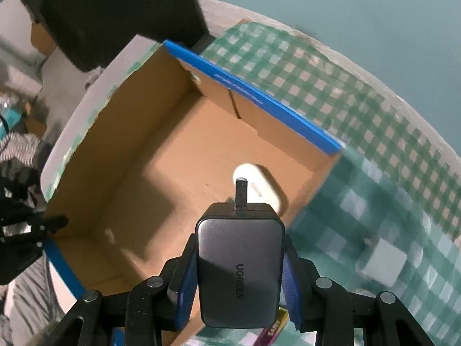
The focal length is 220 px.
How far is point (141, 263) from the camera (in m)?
0.286
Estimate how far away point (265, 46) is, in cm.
67.3
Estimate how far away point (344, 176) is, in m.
0.270
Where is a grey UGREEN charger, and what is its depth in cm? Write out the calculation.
Position in the image: (240, 237)
Edges: (198, 253), (283, 253)
Span in the image = 283 − 198 = 85 px
Actual span ≈ 4.0 cm
Depth = focal length × actual span / span in the image = 220 × 4.0 / 85 = 10.4 cm
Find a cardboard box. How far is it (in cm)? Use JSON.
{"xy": [159, 154], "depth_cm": 30.3}
